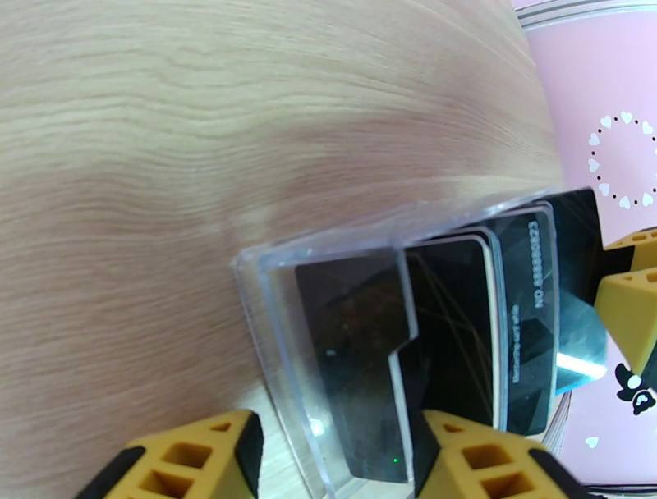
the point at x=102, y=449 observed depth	6.5 centimeters
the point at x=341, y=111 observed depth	12.5 centimeters
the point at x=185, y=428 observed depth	7.3 centimeters
